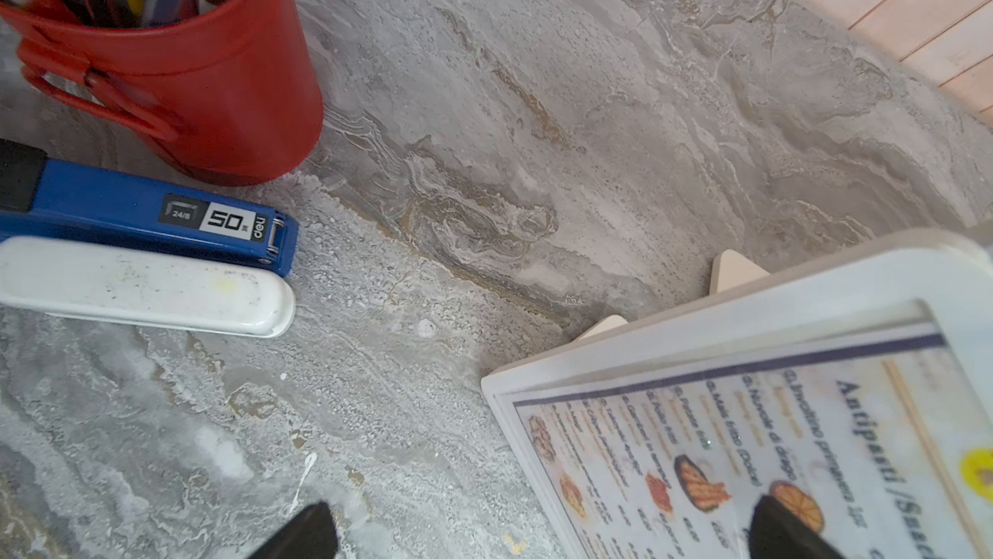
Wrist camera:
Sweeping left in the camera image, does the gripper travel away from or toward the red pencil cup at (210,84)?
toward
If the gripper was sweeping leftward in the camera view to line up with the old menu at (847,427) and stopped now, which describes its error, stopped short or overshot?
overshot
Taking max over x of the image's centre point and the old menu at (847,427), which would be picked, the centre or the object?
the object
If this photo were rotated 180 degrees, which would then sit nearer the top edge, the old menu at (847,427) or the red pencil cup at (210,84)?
the old menu
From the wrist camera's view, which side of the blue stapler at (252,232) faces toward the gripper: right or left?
right
